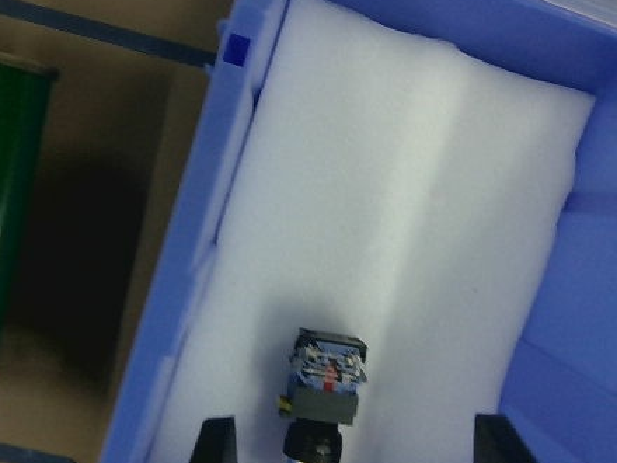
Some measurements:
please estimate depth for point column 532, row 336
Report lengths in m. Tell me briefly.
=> Relative to the camera, point column 532, row 336 sits at a depth of 0.347 m.
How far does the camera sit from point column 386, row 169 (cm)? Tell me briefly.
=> The distance from the camera to point column 386, row 169 is 34.2 cm.
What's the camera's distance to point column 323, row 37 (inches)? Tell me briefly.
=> From where the picture was taken, point column 323, row 37 is about 13.1 in away.
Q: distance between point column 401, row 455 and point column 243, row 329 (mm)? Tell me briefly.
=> Measured point to point, point column 401, row 455 and point column 243, row 329 are 111 mm apart.
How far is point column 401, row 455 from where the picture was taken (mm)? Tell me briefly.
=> Along the camera's viewing axis, point column 401, row 455 is 356 mm out.
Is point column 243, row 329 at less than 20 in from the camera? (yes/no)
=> yes
